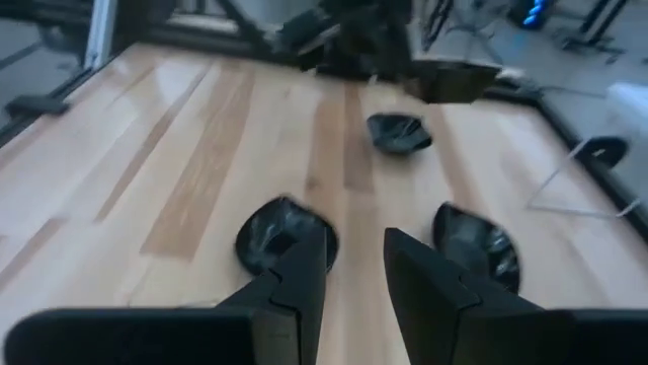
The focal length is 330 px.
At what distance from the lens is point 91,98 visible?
0.428 m

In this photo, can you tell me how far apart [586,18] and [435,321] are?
5.440 metres

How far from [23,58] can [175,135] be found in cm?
28.8

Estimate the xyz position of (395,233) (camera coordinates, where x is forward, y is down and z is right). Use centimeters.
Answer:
(10.1, 1.5, 2.2)

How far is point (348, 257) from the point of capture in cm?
31.1

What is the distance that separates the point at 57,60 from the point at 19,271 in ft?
1.213

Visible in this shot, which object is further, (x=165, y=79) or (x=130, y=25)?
(x=130, y=25)

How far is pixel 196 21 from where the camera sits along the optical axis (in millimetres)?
613

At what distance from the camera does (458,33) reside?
3.602 m

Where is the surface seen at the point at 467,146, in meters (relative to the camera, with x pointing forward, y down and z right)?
(0.483, -0.055, 0.211)

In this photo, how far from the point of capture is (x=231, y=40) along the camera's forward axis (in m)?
0.582

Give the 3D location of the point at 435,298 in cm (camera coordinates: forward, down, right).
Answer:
(6.8, 2.4, 2.3)

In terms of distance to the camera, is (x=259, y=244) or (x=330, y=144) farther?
(x=330, y=144)

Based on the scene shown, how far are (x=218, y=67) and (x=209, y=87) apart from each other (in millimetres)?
67

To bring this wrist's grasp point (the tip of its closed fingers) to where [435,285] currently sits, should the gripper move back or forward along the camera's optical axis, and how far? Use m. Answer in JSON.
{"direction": "back", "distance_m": 0.042}

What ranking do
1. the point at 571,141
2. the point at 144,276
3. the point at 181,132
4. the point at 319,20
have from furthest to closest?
the point at 571,141, the point at 181,132, the point at 319,20, the point at 144,276

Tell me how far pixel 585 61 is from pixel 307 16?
14.864 feet

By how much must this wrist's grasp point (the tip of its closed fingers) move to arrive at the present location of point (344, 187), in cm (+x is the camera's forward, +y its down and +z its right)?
(27.1, -1.5, 1.4)

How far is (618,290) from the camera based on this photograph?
33.0 cm

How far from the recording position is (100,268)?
0.872 ft

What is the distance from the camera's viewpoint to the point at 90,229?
29.0 centimetres

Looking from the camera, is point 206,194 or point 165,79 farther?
point 165,79

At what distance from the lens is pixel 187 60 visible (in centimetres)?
54.3

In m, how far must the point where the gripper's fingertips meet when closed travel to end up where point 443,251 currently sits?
0.232

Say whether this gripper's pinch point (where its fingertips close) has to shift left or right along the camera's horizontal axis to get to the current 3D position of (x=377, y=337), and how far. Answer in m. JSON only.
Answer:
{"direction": "right", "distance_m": 0.032}

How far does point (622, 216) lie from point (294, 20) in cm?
46.4

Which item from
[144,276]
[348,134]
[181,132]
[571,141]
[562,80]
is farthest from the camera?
[562,80]
